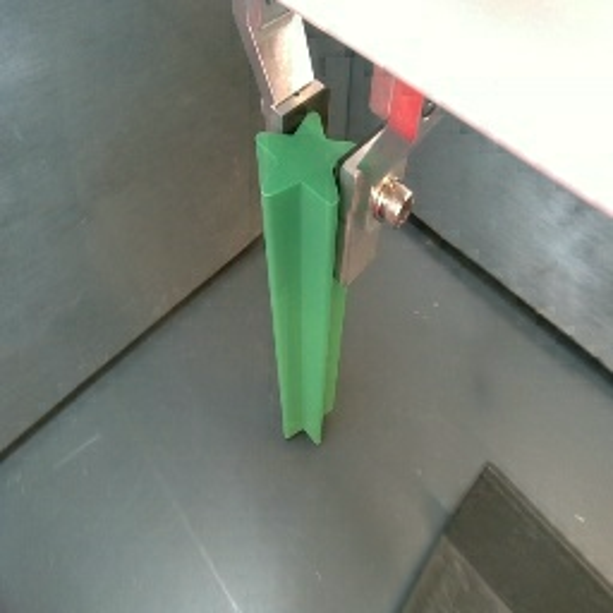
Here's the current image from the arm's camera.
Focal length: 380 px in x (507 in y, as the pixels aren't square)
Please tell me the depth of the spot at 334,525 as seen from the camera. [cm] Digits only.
21.8
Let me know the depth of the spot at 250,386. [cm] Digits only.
25.8
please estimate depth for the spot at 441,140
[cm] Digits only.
31.0
